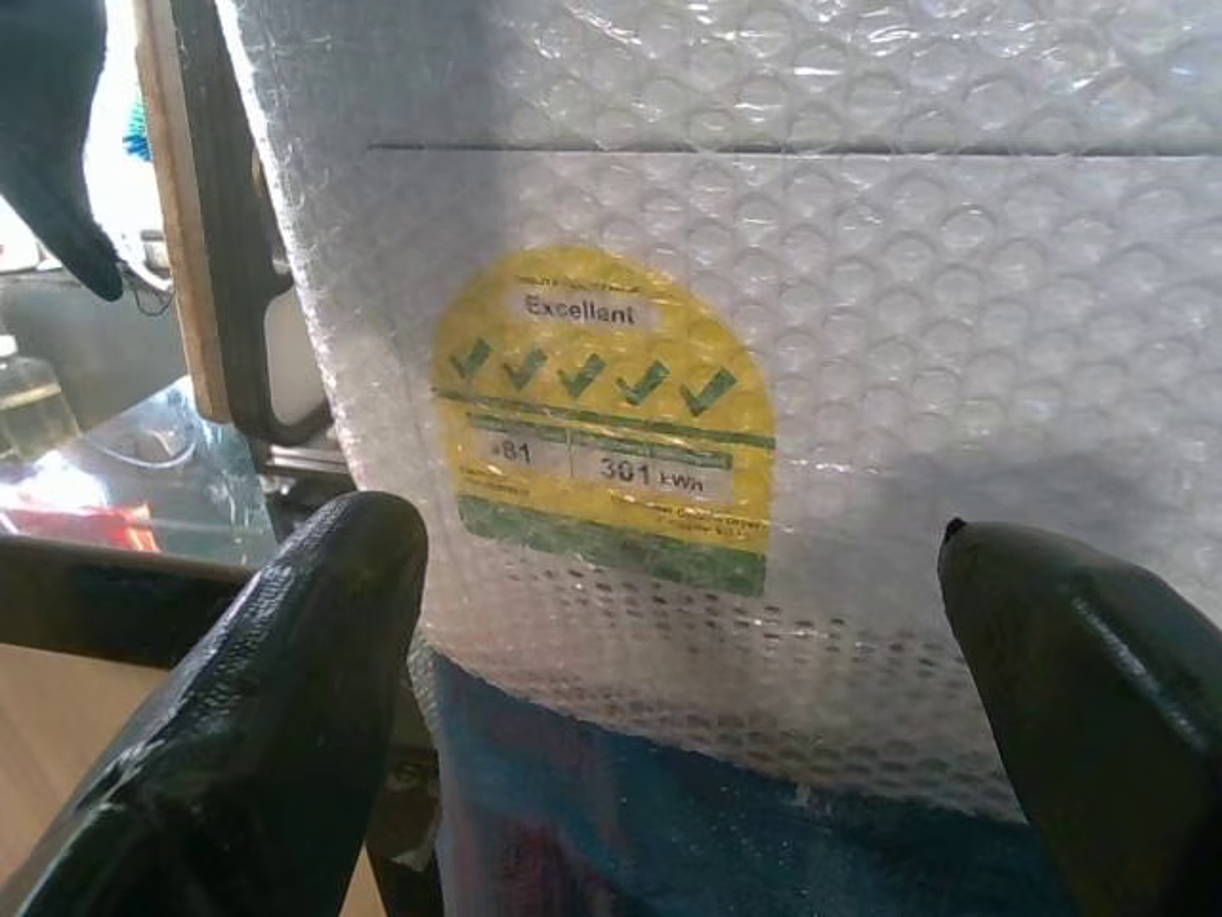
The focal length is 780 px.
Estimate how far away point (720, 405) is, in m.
0.159
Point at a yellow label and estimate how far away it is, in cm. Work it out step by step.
Location: (606, 409)
Endpoints: (430, 366), (774, 445)
Apparent span = sqrt((774 - 430)^2 + (445 - 366)^2) = 353 px
True span: about 8.1 cm
Distance from the camera = focal length * true span / apparent span = 780 * 8.1 / 353 = 17.9 cm
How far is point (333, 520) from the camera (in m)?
0.086
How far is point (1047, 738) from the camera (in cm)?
8.0
